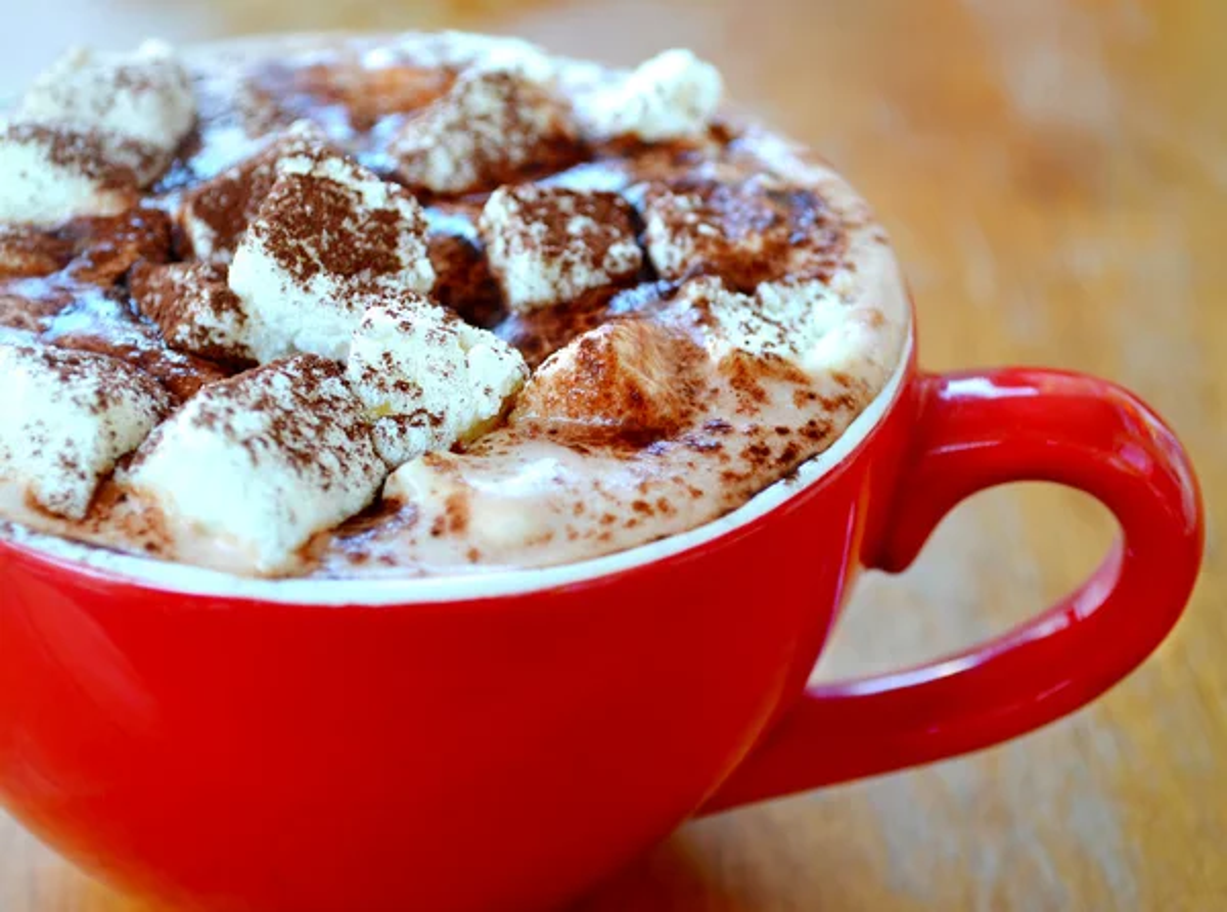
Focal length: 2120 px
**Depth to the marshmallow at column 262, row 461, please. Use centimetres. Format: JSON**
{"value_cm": 18.5}

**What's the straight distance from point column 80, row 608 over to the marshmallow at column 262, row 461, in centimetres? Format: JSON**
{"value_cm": 2.0}

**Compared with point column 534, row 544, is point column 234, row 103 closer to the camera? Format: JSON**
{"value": false}

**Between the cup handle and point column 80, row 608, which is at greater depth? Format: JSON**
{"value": "cup handle"}

